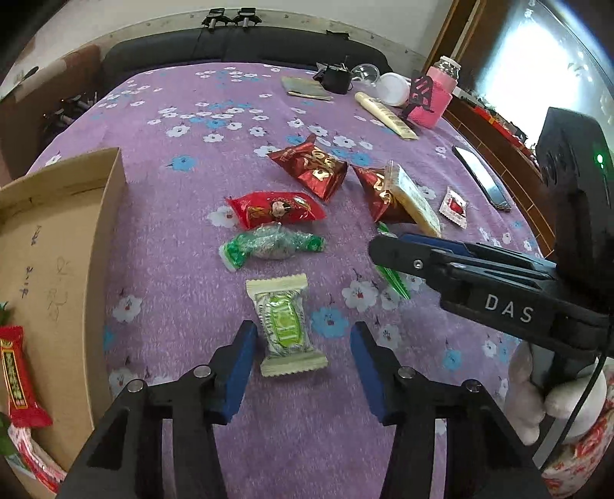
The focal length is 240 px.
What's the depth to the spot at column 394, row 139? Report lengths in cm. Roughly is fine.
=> 30 cm
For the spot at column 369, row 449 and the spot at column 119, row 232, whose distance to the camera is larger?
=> the spot at column 119, row 232
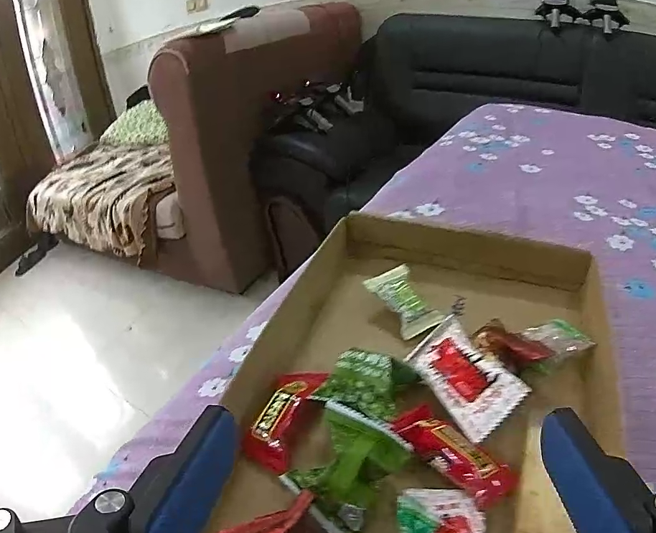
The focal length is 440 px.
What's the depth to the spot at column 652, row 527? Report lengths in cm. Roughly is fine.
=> 5 cm
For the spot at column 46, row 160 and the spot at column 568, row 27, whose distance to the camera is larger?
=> the spot at column 46, row 160
